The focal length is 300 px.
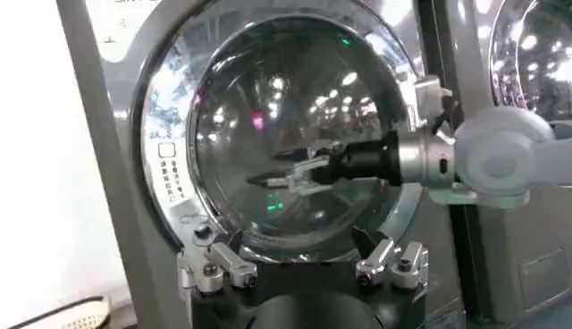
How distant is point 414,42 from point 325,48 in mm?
232

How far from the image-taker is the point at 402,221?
0.609m

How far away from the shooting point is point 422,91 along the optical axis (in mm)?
317

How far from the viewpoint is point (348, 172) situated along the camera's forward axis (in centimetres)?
37.8

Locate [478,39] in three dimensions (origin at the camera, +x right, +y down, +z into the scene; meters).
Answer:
(0.450, -0.302, 0.687)

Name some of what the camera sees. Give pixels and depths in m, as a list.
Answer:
- dryer door (295, 116): 0.551 m

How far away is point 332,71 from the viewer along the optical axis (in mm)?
572

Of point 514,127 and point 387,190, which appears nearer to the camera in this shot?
point 514,127

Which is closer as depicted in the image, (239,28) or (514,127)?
(514,127)

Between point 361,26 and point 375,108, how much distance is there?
15.9cm

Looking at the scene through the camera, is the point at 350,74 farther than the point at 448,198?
Yes

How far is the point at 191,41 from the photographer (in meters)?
0.453

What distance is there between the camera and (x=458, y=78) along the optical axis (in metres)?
0.692

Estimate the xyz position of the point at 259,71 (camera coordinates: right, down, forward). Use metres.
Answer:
(-0.048, -0.171, 0.524)

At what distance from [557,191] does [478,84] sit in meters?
0.378

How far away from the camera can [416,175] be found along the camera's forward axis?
345mm

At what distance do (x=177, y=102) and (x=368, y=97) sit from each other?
36.6cm

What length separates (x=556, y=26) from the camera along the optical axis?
0.782 meters
